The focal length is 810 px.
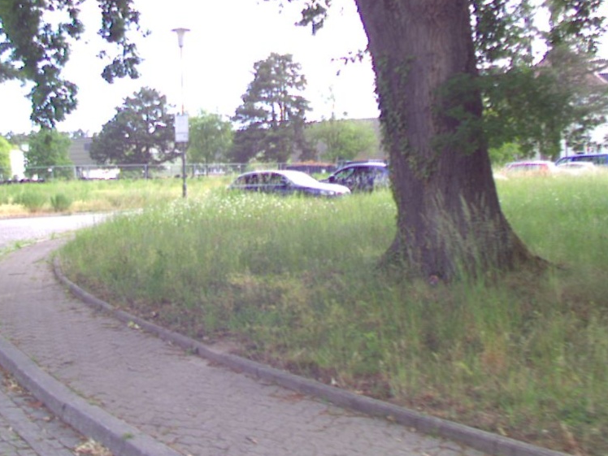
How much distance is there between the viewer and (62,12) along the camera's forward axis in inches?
510

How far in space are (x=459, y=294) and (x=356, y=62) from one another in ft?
11.2

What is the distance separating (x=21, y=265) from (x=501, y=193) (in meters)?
8.63

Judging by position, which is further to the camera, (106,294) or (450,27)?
(106,294)

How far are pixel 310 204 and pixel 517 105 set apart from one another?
596 inches

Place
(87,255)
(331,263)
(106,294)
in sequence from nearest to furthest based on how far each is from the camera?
(106,294) → (331,263) → (87,255)

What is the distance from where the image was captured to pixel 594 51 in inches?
411

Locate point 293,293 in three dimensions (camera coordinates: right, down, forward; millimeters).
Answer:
(-121, 628, 8226)

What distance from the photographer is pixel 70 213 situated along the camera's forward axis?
30892mm

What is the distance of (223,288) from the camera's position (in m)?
8.62

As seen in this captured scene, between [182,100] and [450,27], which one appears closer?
[450,27]

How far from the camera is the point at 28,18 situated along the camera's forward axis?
12.0m

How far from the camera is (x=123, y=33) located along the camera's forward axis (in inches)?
472

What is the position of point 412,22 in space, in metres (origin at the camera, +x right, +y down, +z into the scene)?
(1.03, -1.93, 7.89)

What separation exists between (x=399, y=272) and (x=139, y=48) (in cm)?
611

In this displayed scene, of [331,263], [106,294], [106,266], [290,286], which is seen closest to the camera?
[290,286]

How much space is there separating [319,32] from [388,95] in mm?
5776

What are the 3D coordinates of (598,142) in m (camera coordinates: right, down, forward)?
(3.08, -0.89, 9.02)

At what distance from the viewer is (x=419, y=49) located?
799 centimetres

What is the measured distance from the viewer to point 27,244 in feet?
62.9

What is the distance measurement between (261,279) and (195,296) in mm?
1340

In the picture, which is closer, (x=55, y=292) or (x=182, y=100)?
(x=55, y=292)

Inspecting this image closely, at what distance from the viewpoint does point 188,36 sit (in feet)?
74.1
